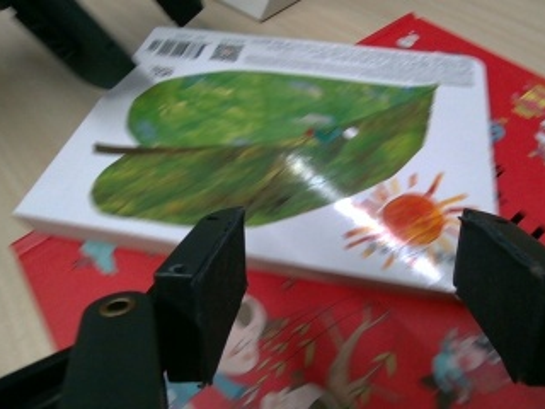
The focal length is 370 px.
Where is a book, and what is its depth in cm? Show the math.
Pixel: (326, 133)
Opposite edges: (79, 129), (493, 178)
Size in the image = sqrt((493 - 79)^2 + (178 - 129)^2) = 417 px
Real size ≈ 17.6 cm
Depth = focal length * real size / size in the image = 370 * 17.6 / 417 = 15.6 cm
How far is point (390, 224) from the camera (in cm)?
13.3
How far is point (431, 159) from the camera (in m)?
0.15
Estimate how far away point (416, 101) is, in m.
0.17
